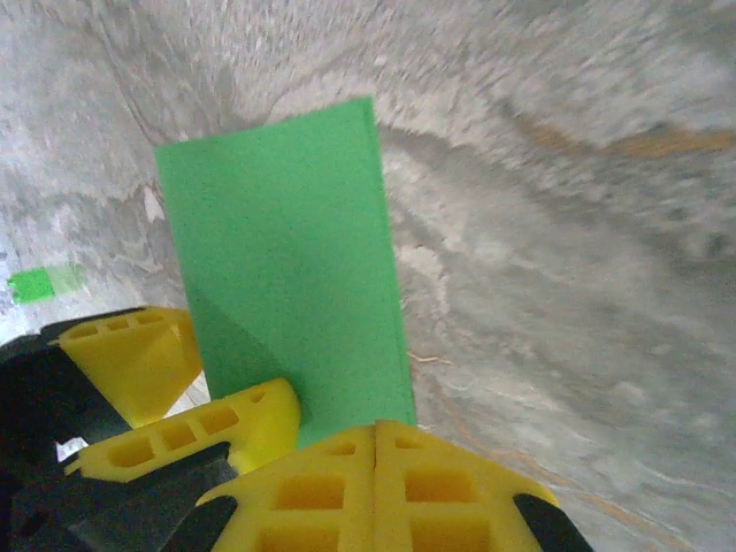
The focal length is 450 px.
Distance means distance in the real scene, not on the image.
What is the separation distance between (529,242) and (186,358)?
0.16 metres

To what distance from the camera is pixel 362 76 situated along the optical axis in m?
0.11

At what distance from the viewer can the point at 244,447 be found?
12.2 centimetres

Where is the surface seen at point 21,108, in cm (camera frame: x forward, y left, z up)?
(36.0, 28.2, 13.6)

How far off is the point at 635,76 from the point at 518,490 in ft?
0.21

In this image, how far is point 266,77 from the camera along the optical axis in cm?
13.2

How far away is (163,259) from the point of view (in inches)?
8.93

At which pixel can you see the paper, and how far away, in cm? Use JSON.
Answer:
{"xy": [289, 265], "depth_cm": 14.1}

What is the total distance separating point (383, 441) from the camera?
0.269 ft

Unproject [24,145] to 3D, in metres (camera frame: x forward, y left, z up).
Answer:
(0.386, 0.300, 0.114)

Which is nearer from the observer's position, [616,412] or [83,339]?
[616,412]

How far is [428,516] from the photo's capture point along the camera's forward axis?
0.194 feet

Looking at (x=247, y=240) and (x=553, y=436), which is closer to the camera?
(x=553, y=436)

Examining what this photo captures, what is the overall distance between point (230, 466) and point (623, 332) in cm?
9.9

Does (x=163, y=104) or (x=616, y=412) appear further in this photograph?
(x=163, y=104)

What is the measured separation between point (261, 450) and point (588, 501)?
3.28 inches

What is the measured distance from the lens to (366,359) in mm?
131

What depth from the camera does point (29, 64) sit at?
306 millimetres
